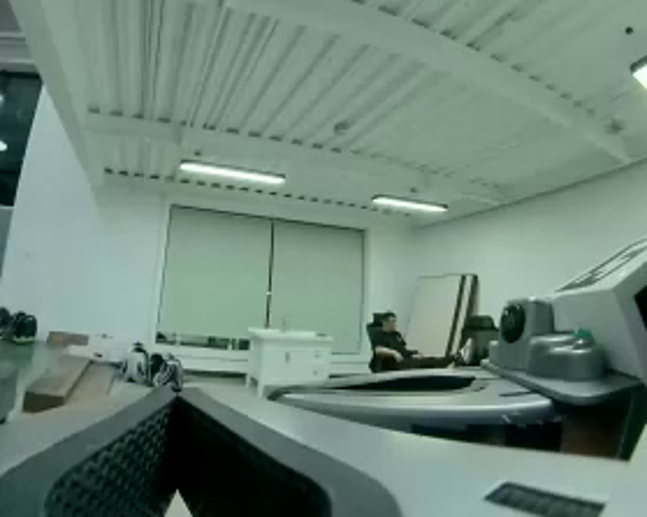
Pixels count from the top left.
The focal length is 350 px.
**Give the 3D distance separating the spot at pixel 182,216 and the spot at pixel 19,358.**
approx 3.09 metres

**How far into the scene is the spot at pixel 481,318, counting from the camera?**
Estimated at 4.90 metres.

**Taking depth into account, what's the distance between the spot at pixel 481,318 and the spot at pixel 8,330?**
About 6.25 metres apart.

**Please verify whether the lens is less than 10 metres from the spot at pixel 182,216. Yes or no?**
Yes.

